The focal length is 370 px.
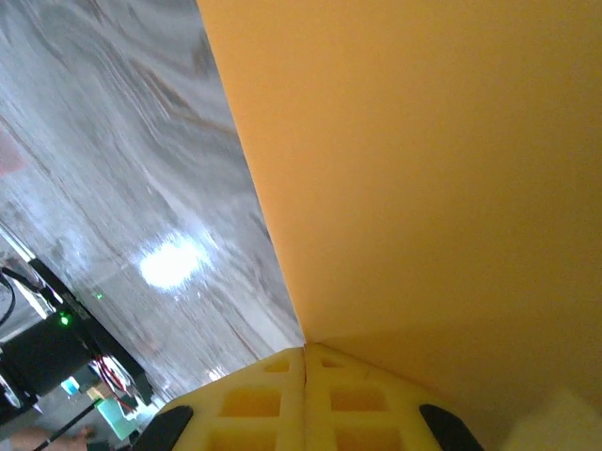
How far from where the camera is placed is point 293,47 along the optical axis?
0.201ft

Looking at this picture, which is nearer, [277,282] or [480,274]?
[480,274]

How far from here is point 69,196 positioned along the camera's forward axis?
17.3 cm

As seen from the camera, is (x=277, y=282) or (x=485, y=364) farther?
(x=277, y=282)

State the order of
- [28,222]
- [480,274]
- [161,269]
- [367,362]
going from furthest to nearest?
[28,222]
[161,269]
[367,362]
[480,274]

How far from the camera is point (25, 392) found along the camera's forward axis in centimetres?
31.8

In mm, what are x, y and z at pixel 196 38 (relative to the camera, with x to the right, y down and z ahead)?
(-18, -33, 63)

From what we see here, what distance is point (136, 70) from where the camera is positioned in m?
0.080

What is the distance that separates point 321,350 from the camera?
8.6 cm

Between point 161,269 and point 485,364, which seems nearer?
point 485,364

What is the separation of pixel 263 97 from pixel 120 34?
0.121ft

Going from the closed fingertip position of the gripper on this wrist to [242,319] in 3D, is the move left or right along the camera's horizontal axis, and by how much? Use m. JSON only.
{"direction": "left", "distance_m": 0.020}

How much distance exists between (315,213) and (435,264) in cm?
2.5

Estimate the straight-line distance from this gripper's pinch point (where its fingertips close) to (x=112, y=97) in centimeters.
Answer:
8.5

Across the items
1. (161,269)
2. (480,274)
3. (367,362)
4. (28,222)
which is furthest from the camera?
(28,222)

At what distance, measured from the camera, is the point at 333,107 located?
0.063 meters

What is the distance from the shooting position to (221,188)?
8.2 centimetres

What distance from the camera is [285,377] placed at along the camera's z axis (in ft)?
0.241

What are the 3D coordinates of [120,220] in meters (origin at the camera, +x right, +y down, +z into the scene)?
(-0.069, -0.002, 0.140)

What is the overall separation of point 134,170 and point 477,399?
10.5cm

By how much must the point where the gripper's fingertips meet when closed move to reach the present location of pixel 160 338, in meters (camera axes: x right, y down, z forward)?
(-0.079, 0.027, 0.107)

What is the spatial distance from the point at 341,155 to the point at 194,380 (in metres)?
0.177

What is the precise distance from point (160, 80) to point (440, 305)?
7.2 centimetres

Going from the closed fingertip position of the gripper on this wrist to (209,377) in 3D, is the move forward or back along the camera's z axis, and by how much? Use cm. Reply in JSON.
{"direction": "forward", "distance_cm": 8.1}

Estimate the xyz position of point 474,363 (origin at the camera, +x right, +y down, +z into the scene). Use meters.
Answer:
(0.033, 0.026, 0.069)

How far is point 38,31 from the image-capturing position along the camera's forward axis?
10.2 cm

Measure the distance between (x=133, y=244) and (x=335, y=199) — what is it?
0.346 feet
